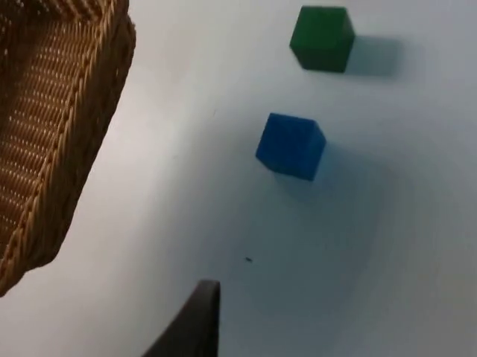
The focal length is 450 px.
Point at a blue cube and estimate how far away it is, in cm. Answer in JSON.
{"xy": [292, 144], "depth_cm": 43.9}
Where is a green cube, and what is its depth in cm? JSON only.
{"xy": [323, 35], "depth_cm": 46.6}
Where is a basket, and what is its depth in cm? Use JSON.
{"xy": [67, 50], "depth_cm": 42.3}
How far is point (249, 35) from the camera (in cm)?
56.7
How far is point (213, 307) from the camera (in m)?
0.10
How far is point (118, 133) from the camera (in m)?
0.60
